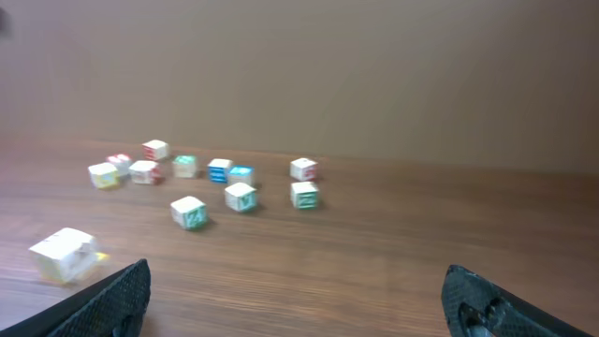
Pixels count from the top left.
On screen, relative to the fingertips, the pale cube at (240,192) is higher.
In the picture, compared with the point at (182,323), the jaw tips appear higher.
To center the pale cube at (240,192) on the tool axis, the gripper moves 8.4 centimetres left and 14.5 centimetres down.
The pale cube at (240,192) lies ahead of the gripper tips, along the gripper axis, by 31.6 centimetres.
